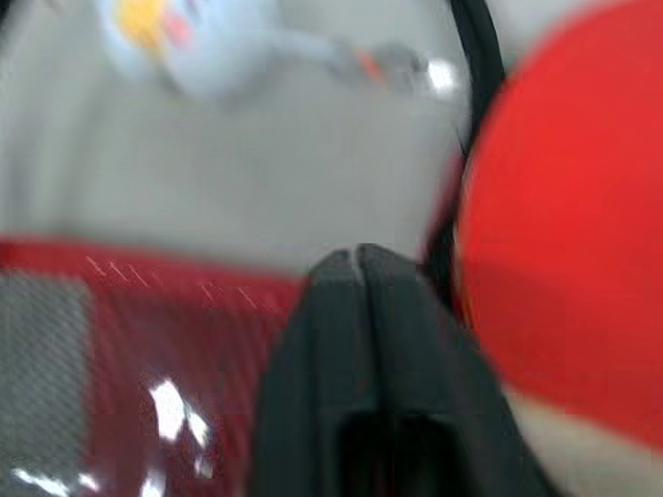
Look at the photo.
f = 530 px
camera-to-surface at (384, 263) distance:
0.083m
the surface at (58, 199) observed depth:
0.158m
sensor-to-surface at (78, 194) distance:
0.158m
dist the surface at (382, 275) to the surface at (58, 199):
0.124m
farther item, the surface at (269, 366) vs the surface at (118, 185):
the surface at (118, 185)
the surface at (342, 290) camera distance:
0.077m
